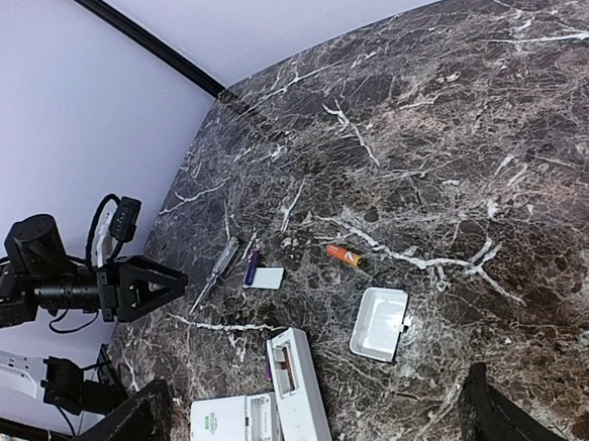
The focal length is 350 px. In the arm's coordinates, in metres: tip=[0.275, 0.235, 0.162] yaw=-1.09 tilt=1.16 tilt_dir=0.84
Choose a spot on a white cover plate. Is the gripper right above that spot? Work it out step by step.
White cover plate: at (382, 308)
Where the gripper would land: (462, 405)
Offset right in the picture ~ -0.053 m
Offset up in the picture ~ 0.084 m
Picture right, in the arm's axes = (cos(yaw), sin(yaw)) = (cos(-1.09), sin(-1.09)) = (0.462, -0.887)
Picture up, in the arm's axes = (-sin(yaw), cos(yaw)) = (0.887, 0.462)
Move = offset right * picture right + offset up * picture up = -0.053 * (0.462, -0.887) + 0.084 * (0.887, 0.462) = (0.050, 0.086) m
Goal = tip + move = (0.275, 0.235) + (0.050, 0.086) = (0.325, 0.321) m
Distance to move = sqrt(0.050**2 + 0.086**2) = 0.099 m
Lined up (within 0.02 m)? 0.099 >= 0.02, so no
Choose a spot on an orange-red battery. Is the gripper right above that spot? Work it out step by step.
Orange-red battery: at (335, 250)
Where the gripper would land: (462, 405)
Offset right in the picture ~ -0.092 m
Offset up in the picture ~ 0.148 m
Picture right, in the arm's axes = (cos(yaw), sin(yaw)) = (cos(-1.09), sin(-1.09)) = (0.462, -0.887)
Picture up, in the arm's axes = (-sin(yaw), cos(yaw)) = (0.887, 0.462)
Move = offset right * picture right + offset up * picture up = -0.092 * (0.462, -0.887) + 0.148 * (0.887, 0.462) = (0.089, 0.150) m
Goal = tip + move = (0.275, 0.235) + (0.089, 0.150) = (0.364, 0.385) m
Distance to move = sqrt(0.089**2 + 0.150**2) = 0.174 m
Lined up (within 0.02 m)? 0.174 >= 0.02, so no
